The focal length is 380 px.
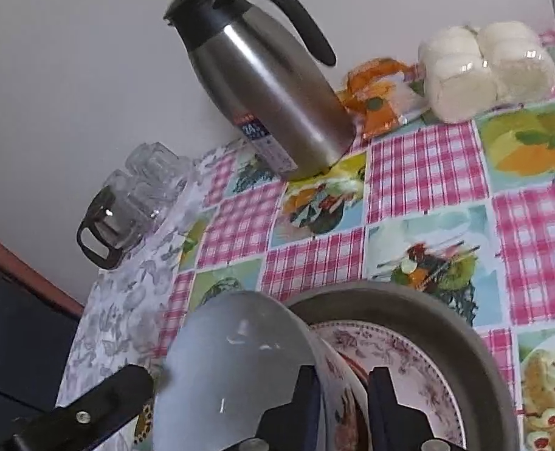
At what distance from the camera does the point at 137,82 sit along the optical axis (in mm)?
647

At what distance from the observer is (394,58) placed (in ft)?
1.672

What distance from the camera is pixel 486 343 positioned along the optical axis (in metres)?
0.219

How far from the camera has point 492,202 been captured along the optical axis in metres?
0.284

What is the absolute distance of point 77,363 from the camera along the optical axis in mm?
593

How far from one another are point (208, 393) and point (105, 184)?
687 mm

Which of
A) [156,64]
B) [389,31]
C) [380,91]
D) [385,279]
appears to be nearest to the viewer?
[385,279]

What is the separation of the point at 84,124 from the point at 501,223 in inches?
32.09

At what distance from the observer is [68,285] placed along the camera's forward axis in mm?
1438

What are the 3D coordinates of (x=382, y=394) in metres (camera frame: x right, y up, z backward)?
(0.029, -0.047, -0.094)

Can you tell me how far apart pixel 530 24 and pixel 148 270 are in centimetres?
71.0

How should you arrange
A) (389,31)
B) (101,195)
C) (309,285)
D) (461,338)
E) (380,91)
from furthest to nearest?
(101,195), (389,31), (380,91), (309,285), (461,338)

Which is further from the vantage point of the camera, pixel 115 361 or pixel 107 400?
pixel 115 361

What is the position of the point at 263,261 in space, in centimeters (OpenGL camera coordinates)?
(-1.6, -4.0, -42.1)

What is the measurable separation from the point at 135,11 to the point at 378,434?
0.677 meters

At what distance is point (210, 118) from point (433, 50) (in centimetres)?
43.8

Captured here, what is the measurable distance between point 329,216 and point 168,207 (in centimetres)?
35.3

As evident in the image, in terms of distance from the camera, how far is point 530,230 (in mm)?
246

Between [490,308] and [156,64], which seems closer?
[490,308]

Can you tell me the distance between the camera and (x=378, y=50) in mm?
509

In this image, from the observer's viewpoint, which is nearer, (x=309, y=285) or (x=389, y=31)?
(x=309, y=285)

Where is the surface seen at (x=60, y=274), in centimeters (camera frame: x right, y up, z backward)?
(-91.8, -16.7, -136.7)

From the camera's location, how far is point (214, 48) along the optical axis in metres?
0.369
